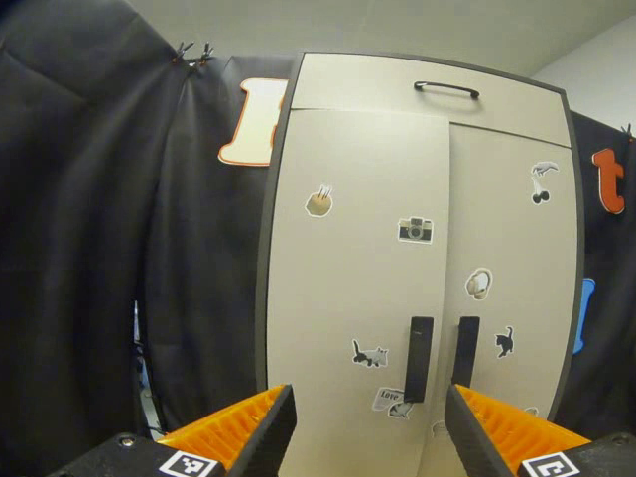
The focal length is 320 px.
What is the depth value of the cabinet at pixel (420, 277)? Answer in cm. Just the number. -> 37.4
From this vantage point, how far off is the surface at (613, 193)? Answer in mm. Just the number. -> 635
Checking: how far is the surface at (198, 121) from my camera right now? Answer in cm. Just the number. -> 81.5
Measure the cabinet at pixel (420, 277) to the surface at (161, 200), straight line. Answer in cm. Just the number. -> 69.6
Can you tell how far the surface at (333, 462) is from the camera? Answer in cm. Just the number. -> 36.4
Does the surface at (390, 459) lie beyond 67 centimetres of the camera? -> Nope.
